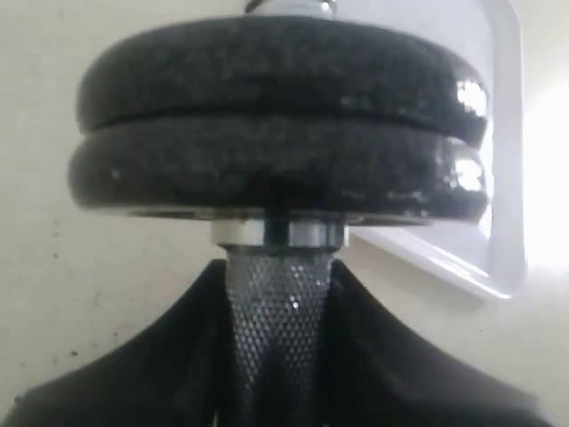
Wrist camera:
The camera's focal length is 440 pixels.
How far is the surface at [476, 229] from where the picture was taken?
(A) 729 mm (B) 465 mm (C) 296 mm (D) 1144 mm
C
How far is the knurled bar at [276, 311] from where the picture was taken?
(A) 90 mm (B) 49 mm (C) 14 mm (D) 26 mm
A
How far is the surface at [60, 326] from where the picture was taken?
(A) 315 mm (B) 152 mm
B
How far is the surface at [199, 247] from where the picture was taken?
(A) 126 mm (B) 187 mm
B
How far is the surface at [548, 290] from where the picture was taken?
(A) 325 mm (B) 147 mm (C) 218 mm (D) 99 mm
A
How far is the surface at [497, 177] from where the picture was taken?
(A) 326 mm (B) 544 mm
A
